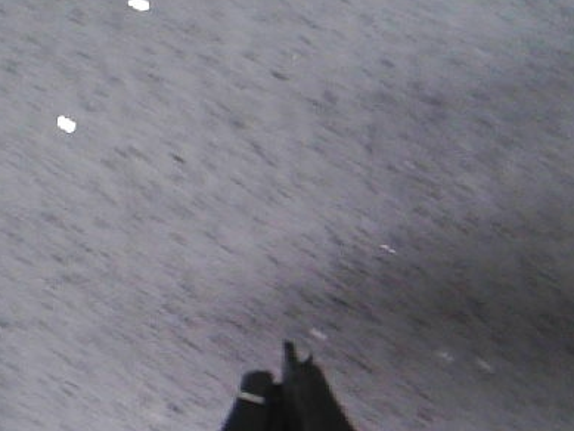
direct distance the surface at (285, 161)–the surface at (415, 67)	61 mm.
the surface at (232, 415) depth value	97 mm.
distance from camera to the surface at (120, 145)	280 mm.
the surface at (415, 67) depth estimate	278 mm.
the surface at (285, 161) range from camera	275 mm.
the surface at (124, 107) observed depth	283 mm.
the surface at (399, 323) depth value	261 mm.
